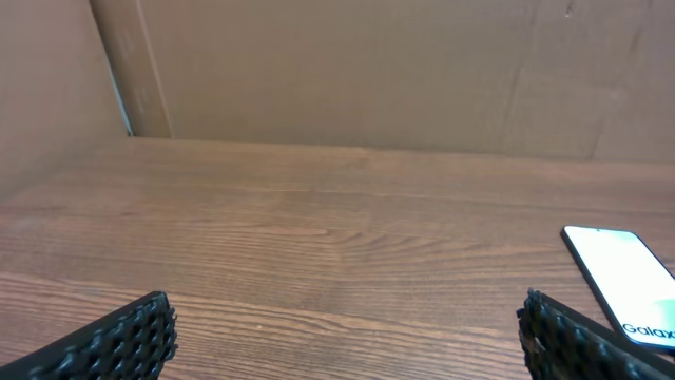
Depth of point (578, 347) from the viewer? In millimetres, please.
=> 72
Check whether the distance from the camera to point (251, 37) exceeds 230 mm. (yes/no)
=> yes
Point (99, 330) nearer to the lens than point (377, 100)? (yes/no)
=> yes
Point (292, 355) is how far from the camera? In millimetres, please.
=> 270
